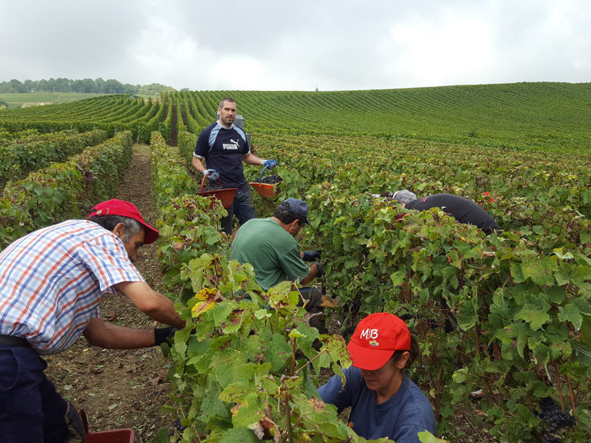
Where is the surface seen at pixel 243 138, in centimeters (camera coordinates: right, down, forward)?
(-72, -117, 564)

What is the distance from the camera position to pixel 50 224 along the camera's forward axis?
19.3 feet

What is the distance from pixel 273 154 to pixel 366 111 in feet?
177

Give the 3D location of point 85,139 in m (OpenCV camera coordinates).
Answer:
(-9.87, -3.89, 19.43)

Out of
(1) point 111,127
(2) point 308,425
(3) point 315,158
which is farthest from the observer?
(1) point 111,127

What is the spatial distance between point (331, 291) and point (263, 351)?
128 inches

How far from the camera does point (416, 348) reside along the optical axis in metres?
2.08

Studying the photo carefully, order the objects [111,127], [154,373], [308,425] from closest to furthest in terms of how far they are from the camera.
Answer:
[308,425] < [154,373] < [111,127]

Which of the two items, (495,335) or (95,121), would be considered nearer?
(495,335)

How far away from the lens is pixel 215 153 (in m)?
5.54

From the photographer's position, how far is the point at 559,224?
11.2 feet

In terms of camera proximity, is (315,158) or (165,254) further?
(315,158)

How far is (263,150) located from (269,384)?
34.1ft

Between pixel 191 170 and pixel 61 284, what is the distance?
14.4m

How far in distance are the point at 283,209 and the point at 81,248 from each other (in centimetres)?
176

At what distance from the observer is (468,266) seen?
2.33 meters

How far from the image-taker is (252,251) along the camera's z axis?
125 inches

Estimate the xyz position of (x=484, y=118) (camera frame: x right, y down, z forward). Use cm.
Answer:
(2438, -1335, 4897)

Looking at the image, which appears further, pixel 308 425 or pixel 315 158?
pixel 315 158

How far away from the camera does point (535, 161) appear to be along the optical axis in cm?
1191

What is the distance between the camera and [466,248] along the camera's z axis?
7.90 ft

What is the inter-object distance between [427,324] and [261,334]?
1.88m

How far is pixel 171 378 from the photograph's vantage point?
301 centimetres
